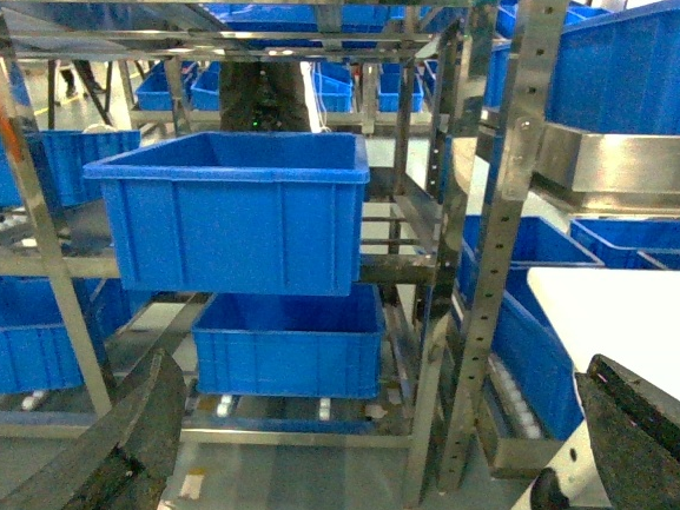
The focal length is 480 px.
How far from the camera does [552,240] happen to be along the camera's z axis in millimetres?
1486

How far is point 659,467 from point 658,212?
25.76 inches

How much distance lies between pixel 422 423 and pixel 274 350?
347 mm

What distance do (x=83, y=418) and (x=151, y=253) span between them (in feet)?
1.993

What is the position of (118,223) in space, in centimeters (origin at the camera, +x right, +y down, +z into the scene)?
(-28.1, -4.1, 60.1)

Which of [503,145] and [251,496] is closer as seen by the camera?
[503,145]

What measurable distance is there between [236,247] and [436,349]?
437 millimetres

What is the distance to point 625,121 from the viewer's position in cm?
62.6

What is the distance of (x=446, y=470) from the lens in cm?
107.0

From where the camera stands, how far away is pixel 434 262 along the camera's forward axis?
790 millimetres

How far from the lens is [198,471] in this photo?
118.1 centimetres

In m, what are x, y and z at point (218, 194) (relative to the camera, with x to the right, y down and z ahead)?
(-0.147, -0.073, 0.577)

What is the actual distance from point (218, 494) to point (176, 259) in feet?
2.547

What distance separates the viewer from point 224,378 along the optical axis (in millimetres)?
1053

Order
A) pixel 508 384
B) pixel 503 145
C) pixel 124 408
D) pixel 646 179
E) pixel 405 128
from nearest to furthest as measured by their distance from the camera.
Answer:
pixel 124 408
pixel 646 179
pixel 503 145
pixel 508 384
pixel 405 128

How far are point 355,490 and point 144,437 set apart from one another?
1.197m

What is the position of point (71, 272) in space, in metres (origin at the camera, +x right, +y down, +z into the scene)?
(-0.448, 0.029, 0.788)

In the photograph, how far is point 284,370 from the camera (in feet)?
3.413

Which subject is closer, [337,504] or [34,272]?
[34,272]

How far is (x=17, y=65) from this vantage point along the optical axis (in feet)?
2.339

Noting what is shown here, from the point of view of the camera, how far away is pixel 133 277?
0.626 metres

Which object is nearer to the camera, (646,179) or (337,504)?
(646,179)

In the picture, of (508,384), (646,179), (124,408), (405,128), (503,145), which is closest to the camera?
(124,408)
